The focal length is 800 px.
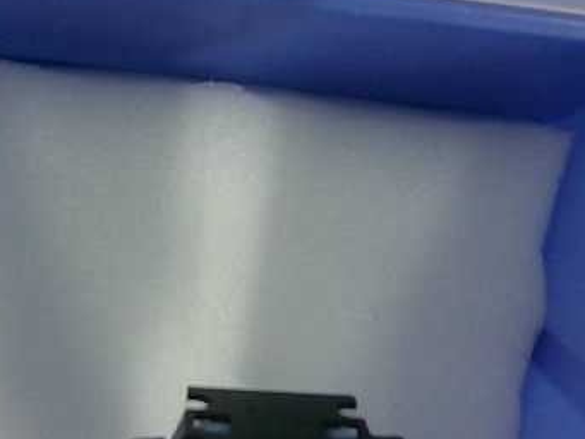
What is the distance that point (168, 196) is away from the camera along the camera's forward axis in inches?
7.93

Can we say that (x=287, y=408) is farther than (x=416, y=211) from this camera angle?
No

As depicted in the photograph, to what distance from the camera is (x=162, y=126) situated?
19.8 cm

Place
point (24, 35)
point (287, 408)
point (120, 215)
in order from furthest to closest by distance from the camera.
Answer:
point (120, 215), point (24, 35), point (287, 408)

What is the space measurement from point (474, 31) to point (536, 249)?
70 mm

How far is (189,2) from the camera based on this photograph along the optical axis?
0.159 m

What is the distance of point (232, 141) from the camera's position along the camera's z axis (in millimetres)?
200

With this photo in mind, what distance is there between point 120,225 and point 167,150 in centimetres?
2.3

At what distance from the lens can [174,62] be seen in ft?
0.621

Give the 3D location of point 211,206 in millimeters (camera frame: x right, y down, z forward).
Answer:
(-21, -3, 203)

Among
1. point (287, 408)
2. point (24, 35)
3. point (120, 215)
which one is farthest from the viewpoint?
point (120, 215)

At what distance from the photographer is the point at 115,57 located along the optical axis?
188 mm

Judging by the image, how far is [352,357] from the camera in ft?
0.704

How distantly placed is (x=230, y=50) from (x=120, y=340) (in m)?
0.082

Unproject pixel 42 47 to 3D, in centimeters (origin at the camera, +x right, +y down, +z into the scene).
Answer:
(-6.0, -4.1, 18.6)

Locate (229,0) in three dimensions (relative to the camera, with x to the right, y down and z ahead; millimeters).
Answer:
(-13, -44, 157)

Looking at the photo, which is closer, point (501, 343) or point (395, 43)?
point (395, 43)

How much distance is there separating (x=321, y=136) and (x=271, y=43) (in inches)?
1.33

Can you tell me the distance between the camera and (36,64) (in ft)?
0.634

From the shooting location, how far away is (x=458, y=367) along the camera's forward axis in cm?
21.8

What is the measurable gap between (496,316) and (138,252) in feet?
0.311

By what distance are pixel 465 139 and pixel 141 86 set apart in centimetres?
8.2

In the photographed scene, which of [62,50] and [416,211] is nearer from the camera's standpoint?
[62,50]
